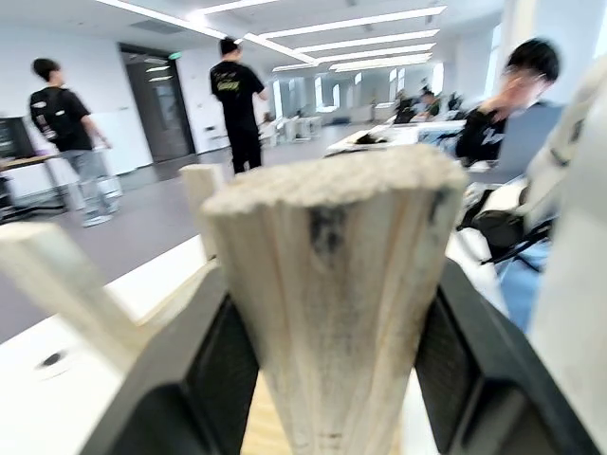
Which has the larger distance to the camera, pixel column 398, row 341 or pixel column 56, row 384?
A. pixel column 56, row 384 B. pixel column 398, row 341
Answer: A.
Range to pixel column 424, row 351?
A. 129 mm B. 72 mm C. 40 mm
Answer: B.
How far does the camera sit from pixel column 290, row 350?
A. 35 mm B. 17 mm C. 72 mm D. 146 mm
Answer: C.
Give me the depth of pixel column 362, row 303.
A. 63 mm B. 29 mm
Answer: A.
